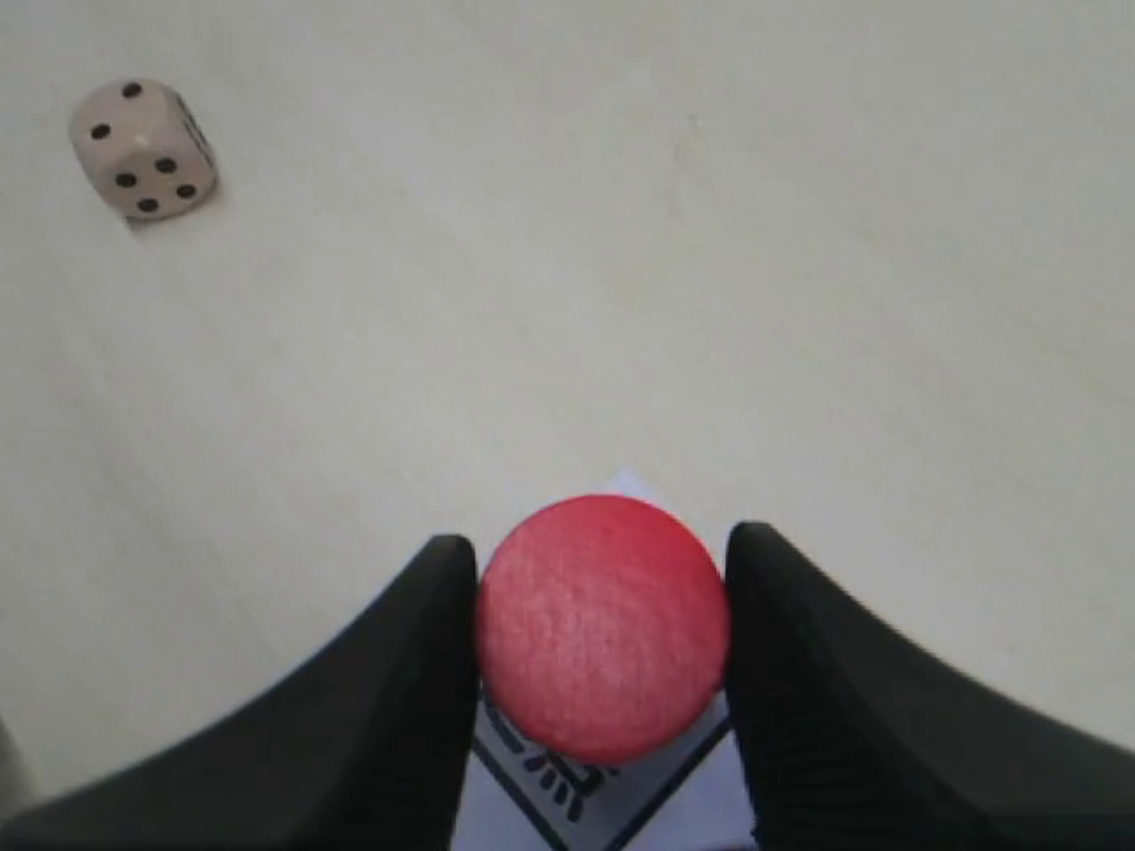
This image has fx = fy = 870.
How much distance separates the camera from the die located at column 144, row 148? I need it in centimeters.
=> 24.8
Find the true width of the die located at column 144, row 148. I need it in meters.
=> 0.034
